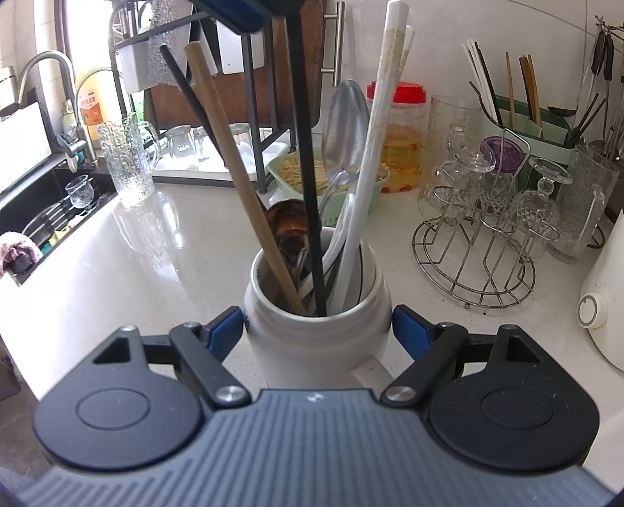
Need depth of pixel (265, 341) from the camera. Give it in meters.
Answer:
0.120 m
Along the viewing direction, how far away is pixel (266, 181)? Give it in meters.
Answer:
0.445 m
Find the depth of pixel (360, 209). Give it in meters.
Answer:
0.106 m
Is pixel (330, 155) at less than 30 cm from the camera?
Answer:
yes
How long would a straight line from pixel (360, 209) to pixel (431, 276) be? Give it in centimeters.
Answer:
22.9 cm
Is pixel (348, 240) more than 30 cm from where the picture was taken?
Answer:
no
